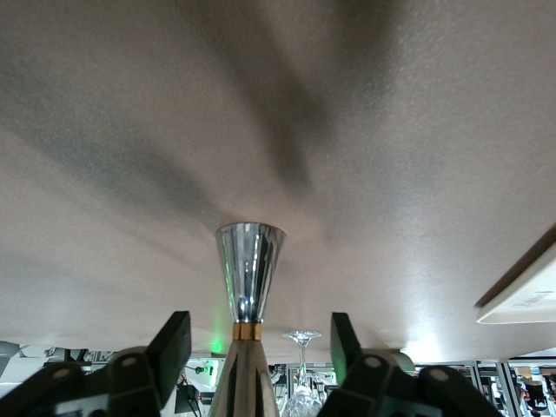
To line the gripper up with the metal jigger, it needs to move 0.7 cm left.
The forward distance from the fingertips along the tool axis to the metal jigger is 1.6 cm.
Viewed through the wrist-mounted camera, the metal jigger is displaced vertically from the gripper's boresight by 4.4 cm up.
